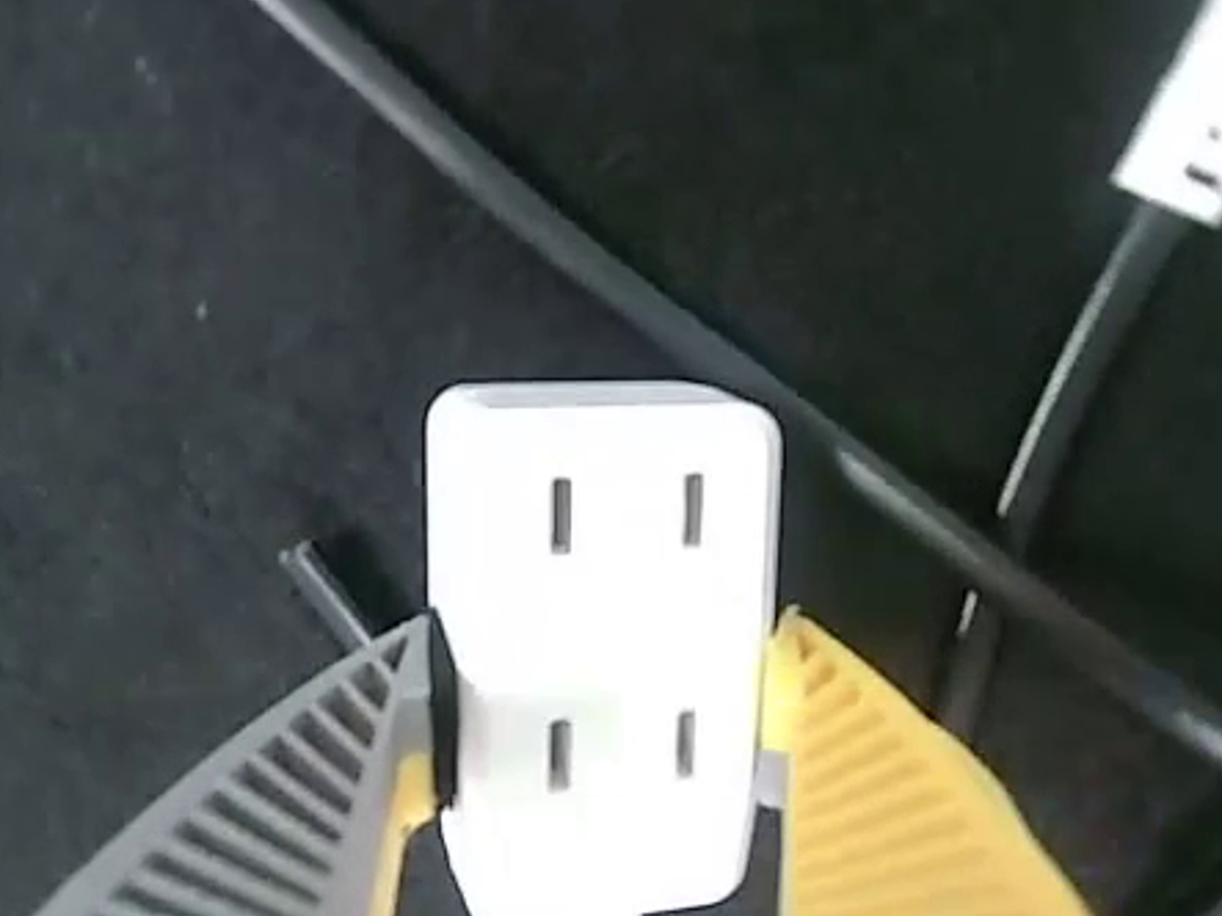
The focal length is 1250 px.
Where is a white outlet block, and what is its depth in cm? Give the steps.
Pixel: (605, 514)
Edge pixels: (459, 673), (759, 673)
Size in the image = 759 - 459 = 300 px
Physical size ~ 2.7 cm
Distance = focal length * physical size / size in the image = 1250 * 2.7 / 300 = 11.2 cm
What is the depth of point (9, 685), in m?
0.147
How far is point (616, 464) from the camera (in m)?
0.105
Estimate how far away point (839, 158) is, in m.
0.116
